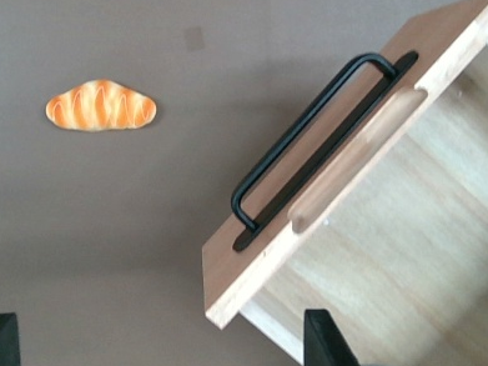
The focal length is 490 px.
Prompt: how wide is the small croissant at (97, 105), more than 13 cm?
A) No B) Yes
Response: A

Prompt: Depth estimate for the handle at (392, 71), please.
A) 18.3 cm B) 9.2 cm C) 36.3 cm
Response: C

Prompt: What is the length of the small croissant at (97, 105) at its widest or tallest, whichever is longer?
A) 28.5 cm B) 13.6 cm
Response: B

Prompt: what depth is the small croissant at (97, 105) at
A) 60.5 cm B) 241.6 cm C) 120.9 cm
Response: A

